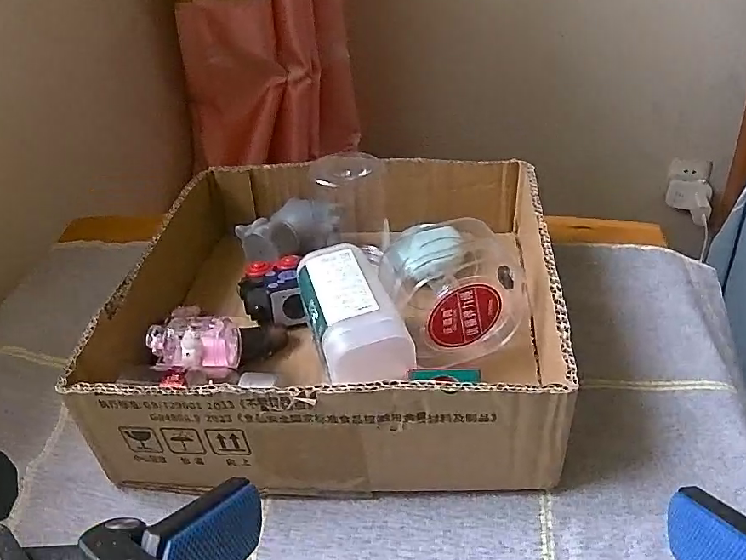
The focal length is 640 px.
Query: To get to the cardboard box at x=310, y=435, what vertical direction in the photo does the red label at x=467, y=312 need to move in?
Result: Down.
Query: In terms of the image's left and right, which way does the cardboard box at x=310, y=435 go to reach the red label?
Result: Right.
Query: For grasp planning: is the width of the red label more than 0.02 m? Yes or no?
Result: Yes.
